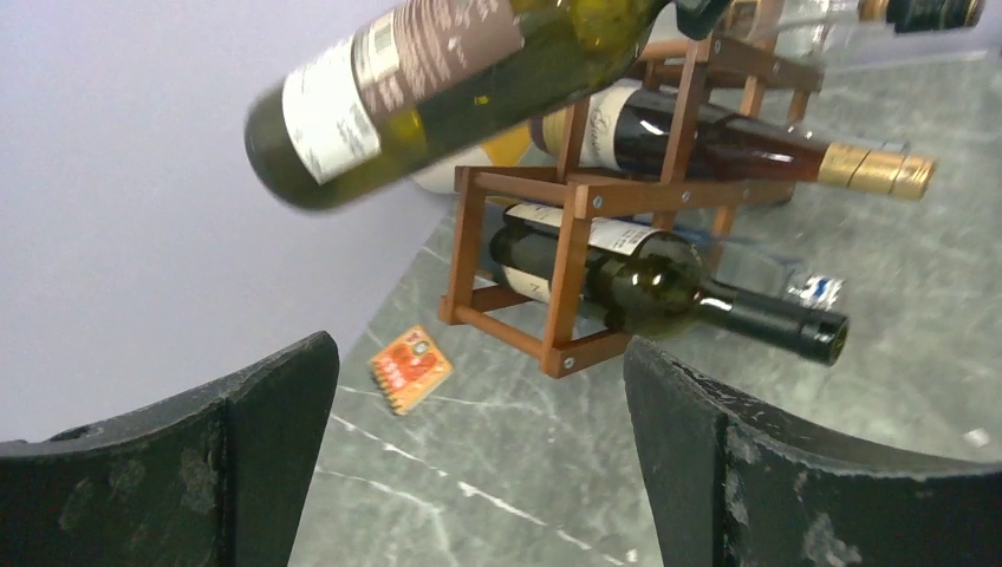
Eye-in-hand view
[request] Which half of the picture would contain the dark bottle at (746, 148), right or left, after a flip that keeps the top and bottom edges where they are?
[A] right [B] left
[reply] B
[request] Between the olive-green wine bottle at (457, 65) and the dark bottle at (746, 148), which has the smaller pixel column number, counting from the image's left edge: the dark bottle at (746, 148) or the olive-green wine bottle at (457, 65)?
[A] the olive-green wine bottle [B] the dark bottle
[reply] A
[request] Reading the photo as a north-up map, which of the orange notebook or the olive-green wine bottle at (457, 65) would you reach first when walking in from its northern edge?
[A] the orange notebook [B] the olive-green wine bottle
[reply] B
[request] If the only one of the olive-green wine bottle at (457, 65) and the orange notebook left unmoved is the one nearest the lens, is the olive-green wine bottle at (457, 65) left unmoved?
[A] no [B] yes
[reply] B
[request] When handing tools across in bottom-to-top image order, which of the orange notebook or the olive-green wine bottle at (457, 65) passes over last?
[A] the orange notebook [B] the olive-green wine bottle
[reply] B
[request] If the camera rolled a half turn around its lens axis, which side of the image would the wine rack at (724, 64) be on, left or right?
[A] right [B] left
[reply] B
